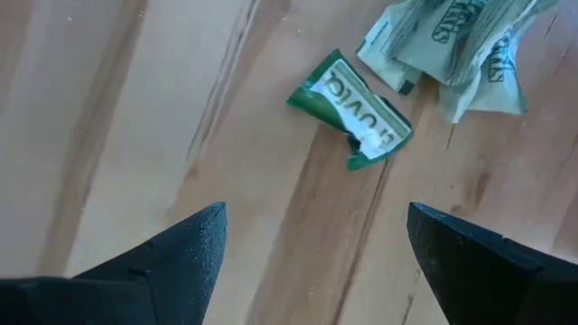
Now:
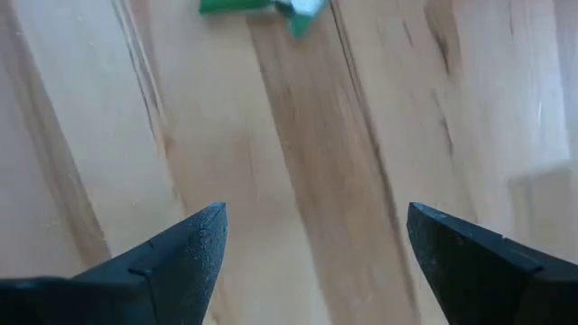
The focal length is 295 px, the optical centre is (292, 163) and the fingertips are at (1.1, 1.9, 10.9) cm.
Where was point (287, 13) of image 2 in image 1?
[352, 145]
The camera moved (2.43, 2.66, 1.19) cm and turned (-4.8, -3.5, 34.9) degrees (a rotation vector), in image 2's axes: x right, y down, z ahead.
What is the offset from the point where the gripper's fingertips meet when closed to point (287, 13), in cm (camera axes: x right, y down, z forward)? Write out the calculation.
Match in image 1: (352, 145)
Lens distortion: small
Without the rotation = (352, 145) rotated by (4.8, 3.5, -34.9) degrees = (342, 84)
Parallax in y = 84 - 13 = 71 px
Pixels from centre = 84 - 163 = -79 px
Depth = (focal length · move down - pixels from centre · move ahead) / parallax = (295 · 2.66 - (-79) · 1.19) / 71 = (784.7 - (-94.01)) / 71 = 878.71 / 71 = 12.4 cm
Right of the camera = (x - centre x) · depth / focal length = (287 - 292) · 12.4 / 295 = -0.2 cm
Down from the camera = (y - centre y) · depth / focal length = (13 - 163) · 12.4 / 295 = -6.3 cm
From the fingertips = (right, down, depth) - fingertips = (-0.2, -6.3, 12.4) - (1.1, 1.9, 10.9) = (-1.3, -8.2, 1.5) cm
Between the fingers? no
